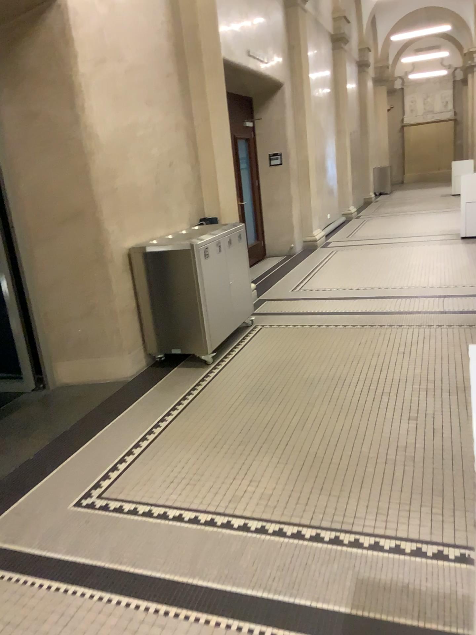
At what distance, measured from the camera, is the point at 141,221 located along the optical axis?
173 inches

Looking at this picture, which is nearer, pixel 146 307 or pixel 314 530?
pixel 314 530

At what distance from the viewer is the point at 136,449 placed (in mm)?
3055

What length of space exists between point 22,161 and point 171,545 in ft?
9.34

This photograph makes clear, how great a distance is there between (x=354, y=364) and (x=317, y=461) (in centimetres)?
133

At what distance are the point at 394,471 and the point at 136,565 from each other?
1276 millimetres

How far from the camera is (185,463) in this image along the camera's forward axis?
9.32 feet

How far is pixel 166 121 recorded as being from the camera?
4.81m

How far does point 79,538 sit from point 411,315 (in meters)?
3.42

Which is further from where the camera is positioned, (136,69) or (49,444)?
(136,69)

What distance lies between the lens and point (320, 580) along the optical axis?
1.95m

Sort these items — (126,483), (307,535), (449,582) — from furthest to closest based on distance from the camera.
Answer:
(126,483)
(307,535)
(449,582)

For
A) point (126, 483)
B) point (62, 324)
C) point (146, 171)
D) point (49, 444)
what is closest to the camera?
point (126, 483)

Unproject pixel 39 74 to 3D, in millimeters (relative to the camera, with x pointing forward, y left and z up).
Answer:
(3592, 1345, 1610)

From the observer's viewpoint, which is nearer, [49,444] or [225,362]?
[49,444]

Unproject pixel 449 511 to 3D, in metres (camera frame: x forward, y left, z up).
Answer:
(2.24, -0.90, -0.85)

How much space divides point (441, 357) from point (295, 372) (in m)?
1.07

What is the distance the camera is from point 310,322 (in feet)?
16.1

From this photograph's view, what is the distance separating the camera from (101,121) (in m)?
3.90

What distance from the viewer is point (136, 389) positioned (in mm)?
3920

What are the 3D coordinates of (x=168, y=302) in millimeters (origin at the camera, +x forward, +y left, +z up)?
(4145, 538, 62)

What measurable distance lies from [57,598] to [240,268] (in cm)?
325

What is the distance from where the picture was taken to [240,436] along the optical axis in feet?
10.1
